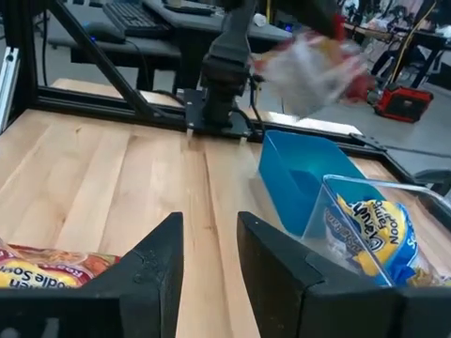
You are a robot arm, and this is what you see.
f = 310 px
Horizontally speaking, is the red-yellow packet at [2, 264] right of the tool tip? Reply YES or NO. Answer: NO.
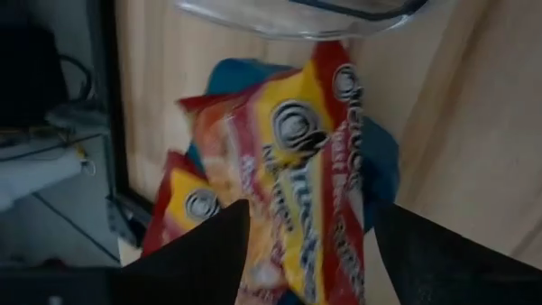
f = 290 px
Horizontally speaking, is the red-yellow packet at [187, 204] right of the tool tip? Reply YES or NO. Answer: NO.
